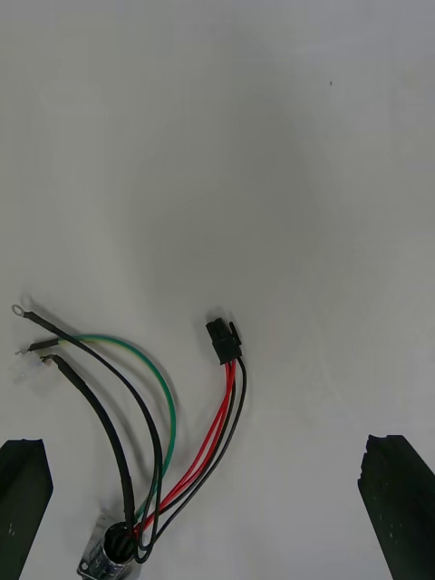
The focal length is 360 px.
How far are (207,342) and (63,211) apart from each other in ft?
0.385

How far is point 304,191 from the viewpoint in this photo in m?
0.207

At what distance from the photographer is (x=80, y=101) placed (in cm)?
21.3

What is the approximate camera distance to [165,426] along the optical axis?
0.213 m

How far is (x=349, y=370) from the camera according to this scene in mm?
207

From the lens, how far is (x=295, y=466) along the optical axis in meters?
0.209

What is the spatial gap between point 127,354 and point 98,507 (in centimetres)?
9.7

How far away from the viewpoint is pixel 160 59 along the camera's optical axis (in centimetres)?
21.0

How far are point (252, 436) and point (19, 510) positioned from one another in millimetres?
148

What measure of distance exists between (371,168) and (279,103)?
0.065 m

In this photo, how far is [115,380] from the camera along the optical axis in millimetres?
214

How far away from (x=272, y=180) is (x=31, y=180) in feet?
0.477

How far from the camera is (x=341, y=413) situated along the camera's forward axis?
0.680ft

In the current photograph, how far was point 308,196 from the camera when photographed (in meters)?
0.207

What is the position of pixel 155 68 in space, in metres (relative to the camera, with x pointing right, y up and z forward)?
(-0.035, 0.132, 0.210)

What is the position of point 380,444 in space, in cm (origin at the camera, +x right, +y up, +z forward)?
(4.3, -4.0, 9.1)

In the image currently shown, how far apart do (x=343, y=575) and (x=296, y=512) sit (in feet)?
0.150

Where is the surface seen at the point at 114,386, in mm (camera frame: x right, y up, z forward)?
(-60, -59, 214)
